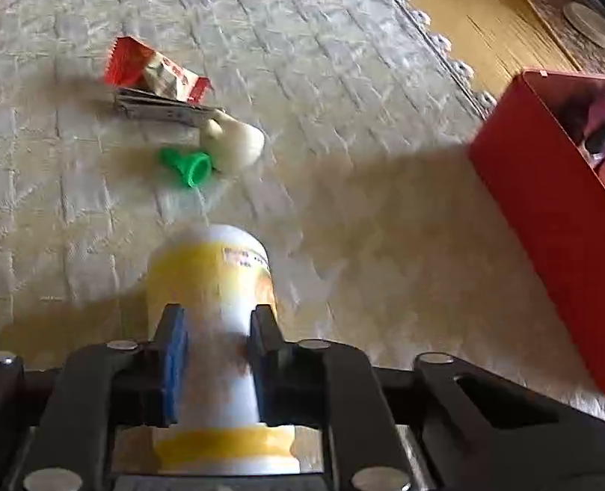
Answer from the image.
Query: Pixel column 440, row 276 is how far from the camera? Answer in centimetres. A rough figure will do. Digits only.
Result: 27
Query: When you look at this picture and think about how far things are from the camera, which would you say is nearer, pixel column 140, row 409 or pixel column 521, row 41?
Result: pixel column 140, row 409
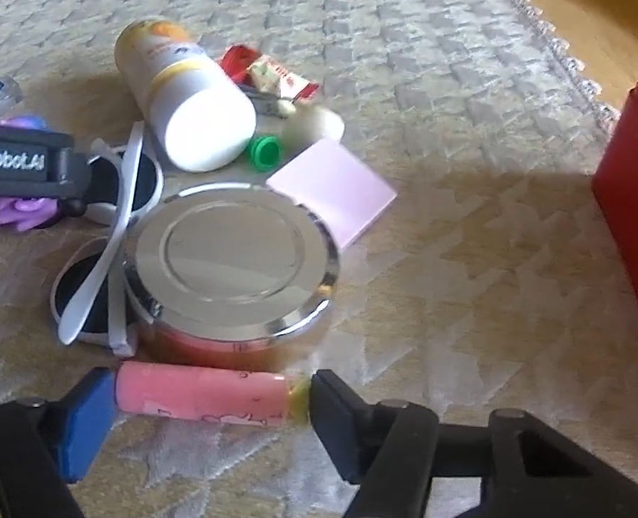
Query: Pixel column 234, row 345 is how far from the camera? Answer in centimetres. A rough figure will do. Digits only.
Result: 16
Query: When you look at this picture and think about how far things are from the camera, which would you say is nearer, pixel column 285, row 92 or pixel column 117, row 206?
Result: pixel column 117, row 206
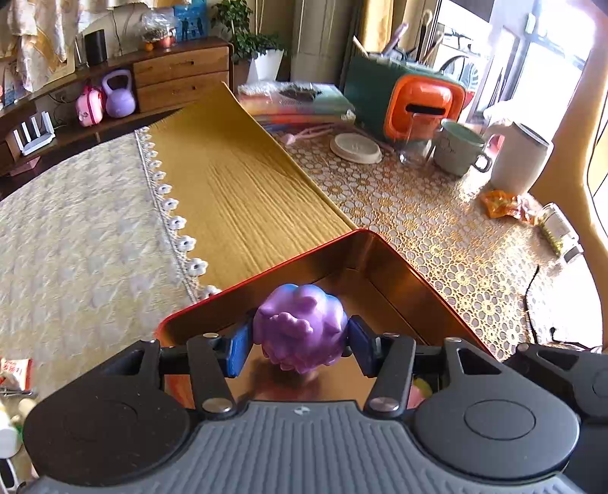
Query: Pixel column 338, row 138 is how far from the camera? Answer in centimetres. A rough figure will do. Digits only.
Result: 44
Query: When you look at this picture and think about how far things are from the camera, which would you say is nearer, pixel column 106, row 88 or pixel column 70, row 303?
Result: pixel column 70, row 303
